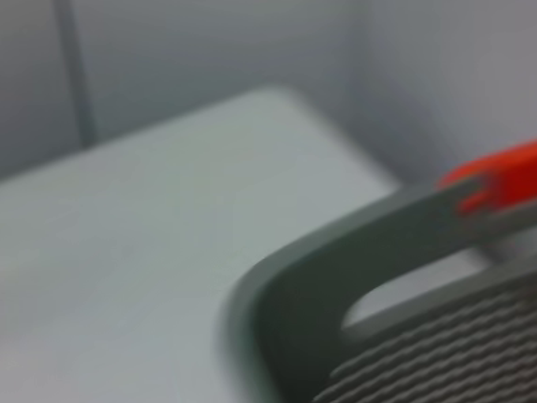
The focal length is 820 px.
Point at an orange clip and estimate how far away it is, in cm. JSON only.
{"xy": [534, 165], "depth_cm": 34.1}
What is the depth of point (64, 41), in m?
0.734
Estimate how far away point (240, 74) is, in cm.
80.3
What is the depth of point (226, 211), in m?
0.640
